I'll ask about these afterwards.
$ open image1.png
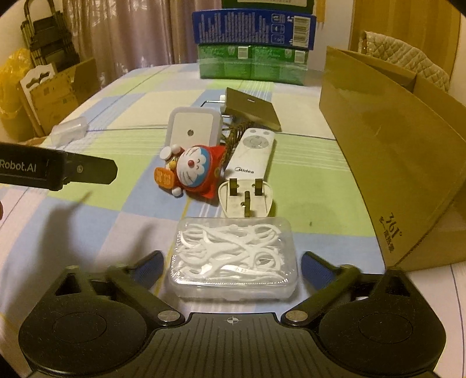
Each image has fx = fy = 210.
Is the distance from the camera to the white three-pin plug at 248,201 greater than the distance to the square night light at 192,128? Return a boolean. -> false
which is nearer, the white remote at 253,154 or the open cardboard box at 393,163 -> I'd say the open cardboard box.
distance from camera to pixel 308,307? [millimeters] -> Around 62 millimeters.
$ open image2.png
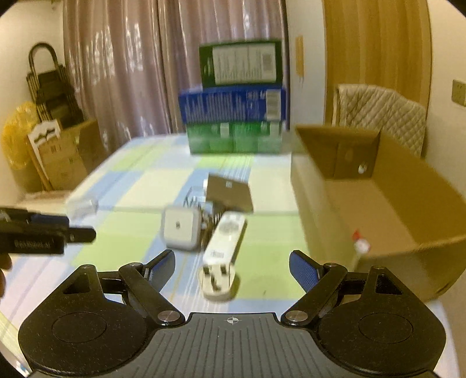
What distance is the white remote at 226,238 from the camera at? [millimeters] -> Looks like 329 millimeters.
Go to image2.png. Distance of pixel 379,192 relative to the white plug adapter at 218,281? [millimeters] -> It's about 392 millimeters.
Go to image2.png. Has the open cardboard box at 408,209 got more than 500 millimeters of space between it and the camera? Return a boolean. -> false
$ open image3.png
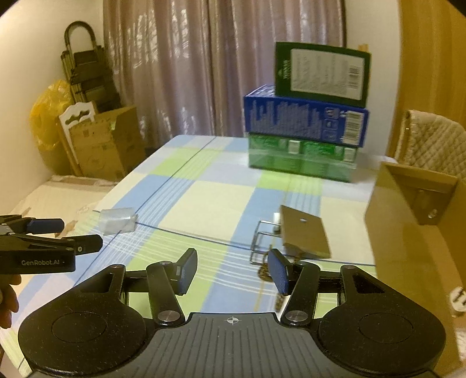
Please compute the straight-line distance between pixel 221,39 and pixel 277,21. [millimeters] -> Estimated: 386 millimeters.
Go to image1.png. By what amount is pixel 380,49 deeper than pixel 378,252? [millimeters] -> Pixel 380,49 is farther by 261 millimeters.
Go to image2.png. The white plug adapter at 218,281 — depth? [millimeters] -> Depth: 260 millimeters.
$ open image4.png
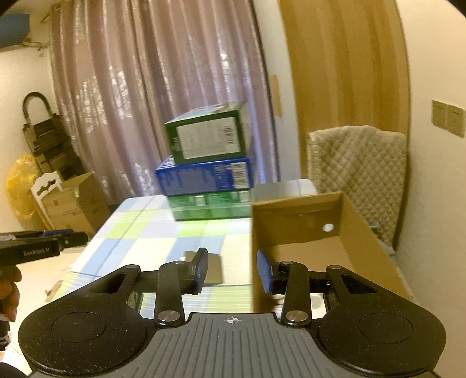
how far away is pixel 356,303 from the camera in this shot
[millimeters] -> It's roughly 58 millimeters from the lens.
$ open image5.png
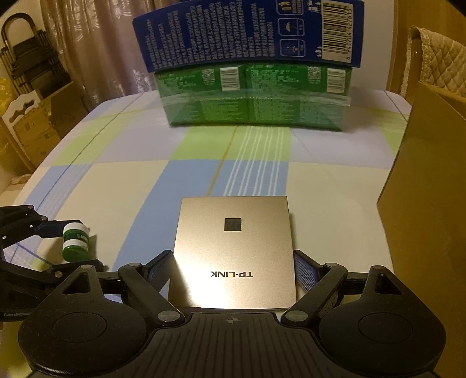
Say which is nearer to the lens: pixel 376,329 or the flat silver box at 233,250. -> Pixel 376,329 is nearer the lens.
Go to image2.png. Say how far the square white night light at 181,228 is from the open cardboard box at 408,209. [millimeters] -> ~403 millimeters
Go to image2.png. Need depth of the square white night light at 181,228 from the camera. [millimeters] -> Maybe 324 millimeters.
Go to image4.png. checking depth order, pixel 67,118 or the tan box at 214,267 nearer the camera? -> The tan box at 214,267.
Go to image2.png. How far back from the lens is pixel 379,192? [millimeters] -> Looks like 405 millimeters.
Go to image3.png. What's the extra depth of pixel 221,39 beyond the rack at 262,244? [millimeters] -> Around 769 millimeters deeper.
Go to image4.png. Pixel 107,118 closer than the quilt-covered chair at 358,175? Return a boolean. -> false
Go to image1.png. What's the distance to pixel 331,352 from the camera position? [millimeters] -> The camera is 40 millimeters from pixel 331,352.
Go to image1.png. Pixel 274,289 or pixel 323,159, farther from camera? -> I think pixel 323,159.
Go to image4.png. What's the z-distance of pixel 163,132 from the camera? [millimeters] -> Roughly 1498 millimeters.
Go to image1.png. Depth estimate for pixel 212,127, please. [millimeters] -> It's roughly 231 millimeters from the lens.
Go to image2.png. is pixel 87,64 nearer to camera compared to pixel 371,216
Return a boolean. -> false
